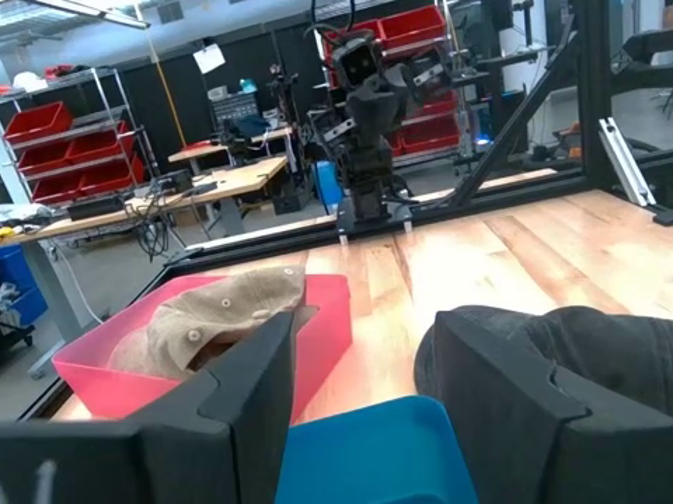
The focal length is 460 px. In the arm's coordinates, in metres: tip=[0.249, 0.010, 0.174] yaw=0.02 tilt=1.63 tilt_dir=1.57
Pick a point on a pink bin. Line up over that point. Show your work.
Pink bin: pixel (115, 392)
Going straight down, the gripper lands: below the picture
Offset right in the picture ≈ -0.235 m
Offset up in the picture ≈ 0.255 m
Picture right, in the arm's axes = (cos(yaw), sin(yaw)) = (cos(0.02), sin(0.02)) = (1.000, 0.020)
Picture up, in the arm's axes = (-sin(yaw), cos(yaw)) = (-0.020, 1.000)
Move = offset right × picture right + offset up × picture up = -0.235 × (1.000, 0.020) + 0.255 × (-0.020, 1.000) = (-0.240, 0.250) m
New position = tip + move = (0.249, 0.010) + (-0.240, 0.250) = (0.009, 0.260) m
Length of the move = √((-0.240)² + 0.250²) = 0.347 m
Lined up before the move (within 0.02 m)? 0.347 ≥ 0.02, so no
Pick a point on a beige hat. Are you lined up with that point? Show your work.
Beige hat: pixel (236, 305)
Going straight down, the gripper lands: below the picture
Offset right in the picture ≈ -0.124 m
Offset up in the picture ≈ 0.317 m
Picture right, in the arm's axes = (cos(yaw), sin(yaw)) = (cos(0.02), sin(0.02)) = (1.000, 0.020)
Picture up, in the arm's axes = (-sin(yaw), cos(yaw)) = (-0.020, 1.000)
Move = offset right × picture right + offset up × picture up = -0.124 × (1.000, 0.020) + 0.317 × (-0.020, 1.000) = (-0.130, 0.315) m
New position = tip + move = (0.249, 0.010) + (-0.130, 0.315) = (0.119, 0.325) m
Length of the move = √((-0.130)² + 0.315²) = 0.341 m
Lined up (within 0.02 m)? 0.341 ≥ 0.02, so no
